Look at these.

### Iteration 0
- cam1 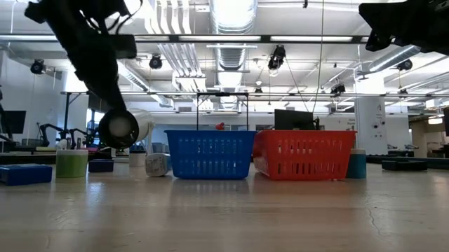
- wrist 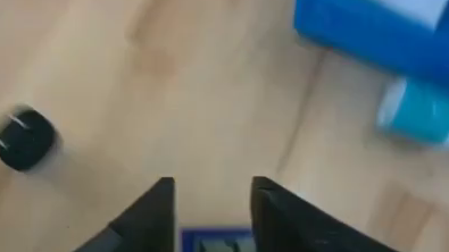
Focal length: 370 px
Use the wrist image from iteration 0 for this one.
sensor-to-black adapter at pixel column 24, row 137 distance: 7 in

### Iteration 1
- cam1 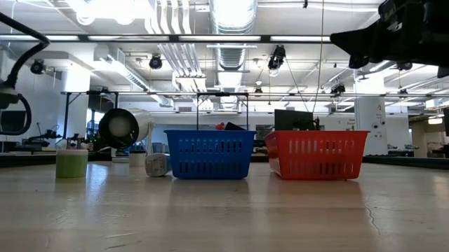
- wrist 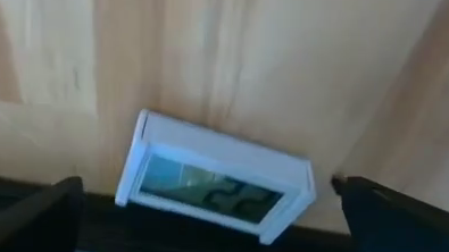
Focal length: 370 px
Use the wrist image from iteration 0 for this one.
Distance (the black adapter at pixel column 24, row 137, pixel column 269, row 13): 7 in
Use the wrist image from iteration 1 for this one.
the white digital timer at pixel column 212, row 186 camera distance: 5 in

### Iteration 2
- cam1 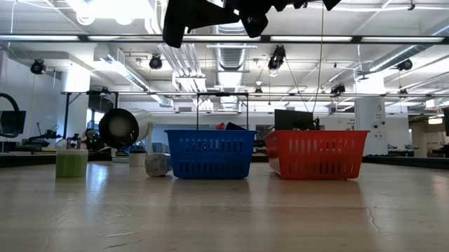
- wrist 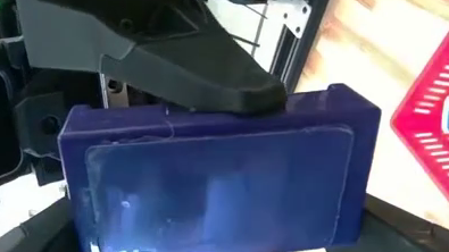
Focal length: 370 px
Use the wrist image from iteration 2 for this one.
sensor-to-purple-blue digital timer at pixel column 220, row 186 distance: 3 in
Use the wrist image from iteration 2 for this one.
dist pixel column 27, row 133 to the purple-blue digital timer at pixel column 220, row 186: 4 in
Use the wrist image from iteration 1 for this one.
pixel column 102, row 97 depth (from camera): 5 in
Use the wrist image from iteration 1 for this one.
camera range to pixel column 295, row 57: 4 in
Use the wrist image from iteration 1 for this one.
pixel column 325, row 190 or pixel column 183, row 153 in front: pixel column 183, row 153
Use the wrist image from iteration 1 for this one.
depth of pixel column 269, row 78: 5 in
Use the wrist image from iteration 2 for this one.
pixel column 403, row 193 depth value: 15 in
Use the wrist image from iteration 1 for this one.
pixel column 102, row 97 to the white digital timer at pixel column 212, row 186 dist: 2 in
